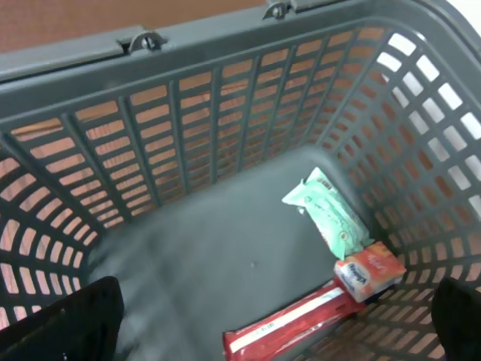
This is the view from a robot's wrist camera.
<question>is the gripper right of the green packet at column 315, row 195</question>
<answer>No.</answer>
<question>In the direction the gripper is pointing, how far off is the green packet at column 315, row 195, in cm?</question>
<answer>Roughly 30.7 cm ahead of the tips.</answer>
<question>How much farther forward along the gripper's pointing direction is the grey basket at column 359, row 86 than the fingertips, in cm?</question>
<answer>Around 30.2 cm to go.</answer>
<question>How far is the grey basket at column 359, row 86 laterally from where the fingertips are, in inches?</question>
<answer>Approximately 3.7 in to the right.</answer>
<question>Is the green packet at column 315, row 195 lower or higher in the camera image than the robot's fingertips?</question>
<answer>In the camera image, the green packet at column 315, row 195 appears higher than the robot's fingertips.</answer>
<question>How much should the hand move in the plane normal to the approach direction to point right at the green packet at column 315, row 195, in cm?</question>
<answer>Go 5.1 cm to the right and 13.3 cm down.</answer>
